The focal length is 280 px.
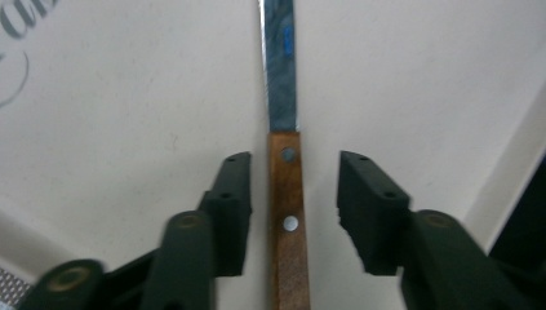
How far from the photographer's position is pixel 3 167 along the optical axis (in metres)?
0.10

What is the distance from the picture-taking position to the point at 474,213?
5.71 inches

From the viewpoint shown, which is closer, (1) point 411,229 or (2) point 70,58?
(1) point 411,229

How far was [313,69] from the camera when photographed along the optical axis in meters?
0.13

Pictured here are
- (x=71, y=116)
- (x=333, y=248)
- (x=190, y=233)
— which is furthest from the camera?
(x=333, y=248)

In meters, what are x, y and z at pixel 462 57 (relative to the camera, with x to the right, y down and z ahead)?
(0.100, -0.052, 0.147)

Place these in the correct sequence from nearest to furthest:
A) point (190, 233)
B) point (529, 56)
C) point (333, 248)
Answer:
point (190, 233), point (333, 248), point (529, 56)

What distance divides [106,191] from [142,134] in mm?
26

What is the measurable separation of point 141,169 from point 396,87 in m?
0.12

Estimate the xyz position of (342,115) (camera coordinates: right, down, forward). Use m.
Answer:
(0.033, -0.018, 0.131)

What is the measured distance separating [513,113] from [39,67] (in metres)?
0.23

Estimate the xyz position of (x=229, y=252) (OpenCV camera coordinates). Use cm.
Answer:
(-1.1, 2.5, 7.3)

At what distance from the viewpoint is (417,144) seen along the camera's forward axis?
0.14m

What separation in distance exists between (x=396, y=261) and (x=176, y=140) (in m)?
0.09

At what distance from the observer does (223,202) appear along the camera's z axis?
70 mm

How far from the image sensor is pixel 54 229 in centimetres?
10.4

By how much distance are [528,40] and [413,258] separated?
0.557ft

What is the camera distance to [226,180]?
3.12 inches

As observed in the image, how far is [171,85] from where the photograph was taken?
0.11m

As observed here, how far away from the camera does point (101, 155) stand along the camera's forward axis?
107 mm

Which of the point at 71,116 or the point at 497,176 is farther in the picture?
the point at 497,176

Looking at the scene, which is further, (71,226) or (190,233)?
(71,226)

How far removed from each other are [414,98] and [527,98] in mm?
74
